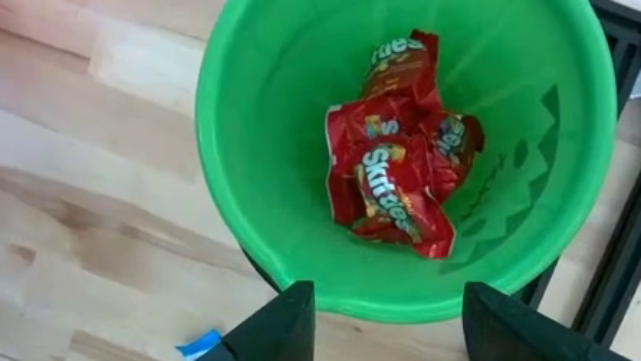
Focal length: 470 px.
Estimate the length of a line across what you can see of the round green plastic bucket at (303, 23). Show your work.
Physical span ≈ 16.4 cm
Edge pixels: (200, 148), (611, 148)
Span in the image = 611 - 200 = 411 px
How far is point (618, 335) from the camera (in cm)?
32.3
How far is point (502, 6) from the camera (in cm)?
21.0
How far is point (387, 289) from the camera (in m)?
0.209
